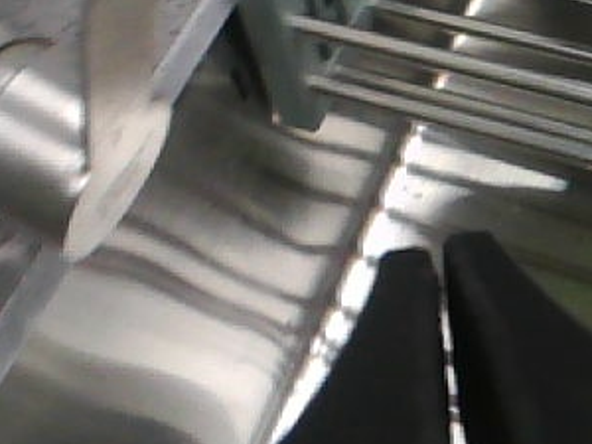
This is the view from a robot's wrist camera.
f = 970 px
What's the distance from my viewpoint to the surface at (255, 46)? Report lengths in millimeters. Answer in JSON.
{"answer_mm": 332}
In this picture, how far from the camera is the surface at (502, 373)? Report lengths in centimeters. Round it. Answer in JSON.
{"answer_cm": 8}
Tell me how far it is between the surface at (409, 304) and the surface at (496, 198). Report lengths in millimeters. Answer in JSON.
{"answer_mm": 348}
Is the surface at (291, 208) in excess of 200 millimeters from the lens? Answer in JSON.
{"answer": true}
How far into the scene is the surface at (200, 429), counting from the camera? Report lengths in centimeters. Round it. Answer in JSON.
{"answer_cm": 35}
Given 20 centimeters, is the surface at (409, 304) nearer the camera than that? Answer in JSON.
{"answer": true}
